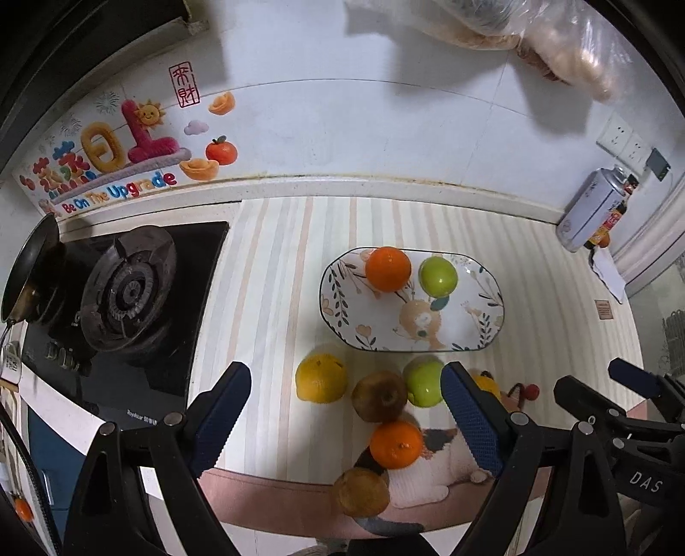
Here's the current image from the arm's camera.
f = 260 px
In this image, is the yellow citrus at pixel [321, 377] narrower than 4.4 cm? no
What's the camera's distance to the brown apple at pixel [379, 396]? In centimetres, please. The depth is 26.9 cm.
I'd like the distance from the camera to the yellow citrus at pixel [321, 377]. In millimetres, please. The depth is 275 mm.
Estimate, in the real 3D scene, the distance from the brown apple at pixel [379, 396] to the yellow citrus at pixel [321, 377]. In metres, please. Best guess: 0.067 m.
